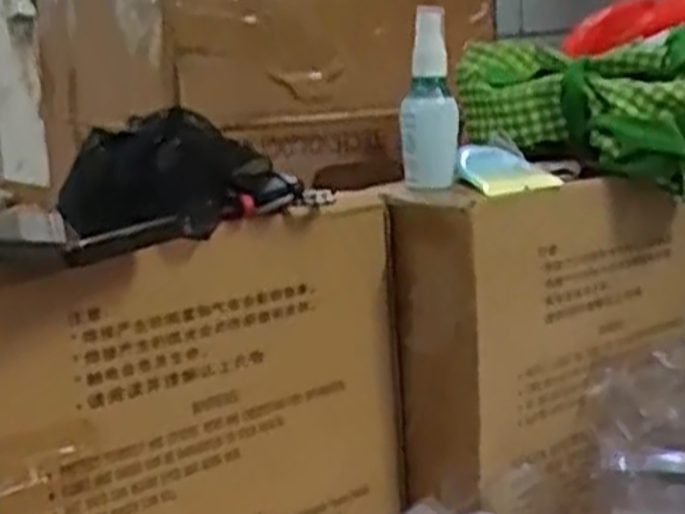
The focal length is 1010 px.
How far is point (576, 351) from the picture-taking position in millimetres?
700

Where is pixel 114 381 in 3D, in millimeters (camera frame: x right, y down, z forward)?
(-126, 68, 561)

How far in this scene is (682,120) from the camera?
0.678m

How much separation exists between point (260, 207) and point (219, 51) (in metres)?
0.226

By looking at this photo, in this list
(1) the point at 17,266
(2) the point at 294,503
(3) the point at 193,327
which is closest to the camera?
(1) the point at 17,266

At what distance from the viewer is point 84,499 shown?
0.559m

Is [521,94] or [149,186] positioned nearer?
[149,186]

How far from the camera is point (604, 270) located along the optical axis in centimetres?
71.3

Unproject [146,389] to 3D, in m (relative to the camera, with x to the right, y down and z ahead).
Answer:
(-0.111, 0.075, 0.575)

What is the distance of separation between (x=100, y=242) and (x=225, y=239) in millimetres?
96

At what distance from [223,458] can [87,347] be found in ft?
0.378

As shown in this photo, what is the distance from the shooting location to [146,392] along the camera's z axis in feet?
1.886

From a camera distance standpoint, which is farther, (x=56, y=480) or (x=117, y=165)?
(x=117, y=165)

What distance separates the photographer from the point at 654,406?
670 mm

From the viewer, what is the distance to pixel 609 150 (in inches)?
27.61

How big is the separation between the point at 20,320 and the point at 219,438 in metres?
0.146

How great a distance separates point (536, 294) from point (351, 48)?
336 mm

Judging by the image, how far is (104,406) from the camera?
22.03 inches

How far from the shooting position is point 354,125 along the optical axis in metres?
0.899

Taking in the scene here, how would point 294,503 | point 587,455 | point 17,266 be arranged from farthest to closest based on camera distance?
point 587,455, point 294,503, point 17,266

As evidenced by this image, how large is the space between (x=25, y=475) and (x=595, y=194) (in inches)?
16.02

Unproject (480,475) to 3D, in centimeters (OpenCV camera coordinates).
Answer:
(8.9, 14.1, 64.9)

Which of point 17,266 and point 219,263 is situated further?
point 219,263
